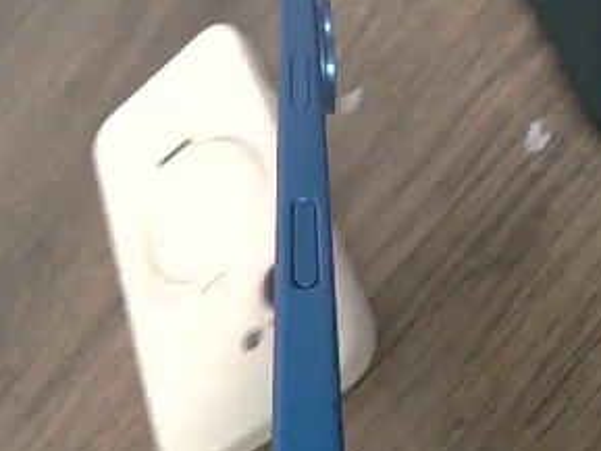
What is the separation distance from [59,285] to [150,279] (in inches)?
2.71

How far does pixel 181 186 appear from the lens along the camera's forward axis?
0.903 ft

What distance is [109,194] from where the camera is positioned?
0.978ft

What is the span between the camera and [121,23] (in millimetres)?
361

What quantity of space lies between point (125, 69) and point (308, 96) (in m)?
0.235

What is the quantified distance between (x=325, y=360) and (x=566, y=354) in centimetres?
11.3

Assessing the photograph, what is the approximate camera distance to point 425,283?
0.219m

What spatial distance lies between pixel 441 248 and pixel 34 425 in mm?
168

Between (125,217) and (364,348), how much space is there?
11.2 centimetres

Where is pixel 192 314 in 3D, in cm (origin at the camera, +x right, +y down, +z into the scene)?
(-3.3, 2.7, 25.0)

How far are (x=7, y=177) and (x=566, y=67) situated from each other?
0.852ft

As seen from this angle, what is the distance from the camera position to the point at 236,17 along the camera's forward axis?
12.30 inches

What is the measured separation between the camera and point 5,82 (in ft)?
1.337

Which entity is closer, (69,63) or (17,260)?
(17,260)

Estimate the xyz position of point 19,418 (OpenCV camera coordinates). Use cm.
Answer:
(-10.5, 7.2, 30.2)

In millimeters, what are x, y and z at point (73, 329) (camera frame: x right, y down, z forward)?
(-84, 39, 302)

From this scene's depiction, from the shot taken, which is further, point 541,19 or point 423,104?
point 423,104

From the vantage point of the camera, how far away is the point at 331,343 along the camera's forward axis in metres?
0.095

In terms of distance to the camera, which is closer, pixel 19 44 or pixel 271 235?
pixel 271 235

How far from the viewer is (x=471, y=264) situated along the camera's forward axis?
0.213 m

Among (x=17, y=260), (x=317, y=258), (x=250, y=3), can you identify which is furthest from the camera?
(x=17, y=260)

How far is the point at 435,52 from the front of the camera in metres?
0.246

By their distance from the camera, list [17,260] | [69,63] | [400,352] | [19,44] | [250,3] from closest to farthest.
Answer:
1. [400,352]
2. [250,3]
3. [17,260]
4. [69,63]
5. [19,44]
